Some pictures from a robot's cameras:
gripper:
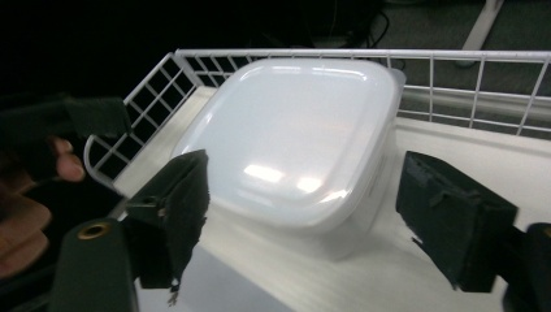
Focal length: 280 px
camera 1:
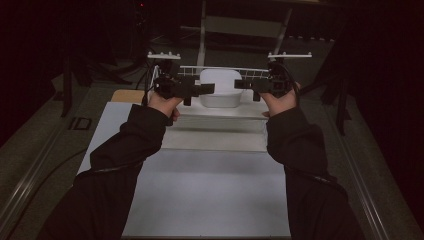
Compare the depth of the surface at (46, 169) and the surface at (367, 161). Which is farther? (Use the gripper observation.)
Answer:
The surface at (46, 169).
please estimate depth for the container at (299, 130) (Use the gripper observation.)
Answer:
About 17.9 cm.
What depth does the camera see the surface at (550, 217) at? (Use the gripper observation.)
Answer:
About 14.8 cm.
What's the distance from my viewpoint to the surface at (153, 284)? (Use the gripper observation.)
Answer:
About 7.3 cm.
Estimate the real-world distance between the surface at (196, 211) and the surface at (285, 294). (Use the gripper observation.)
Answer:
About 11.0 cm.
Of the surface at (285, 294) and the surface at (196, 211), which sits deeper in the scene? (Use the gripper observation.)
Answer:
The surface at (285, 294).
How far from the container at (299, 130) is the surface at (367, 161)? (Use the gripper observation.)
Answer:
About 5.0 cm.
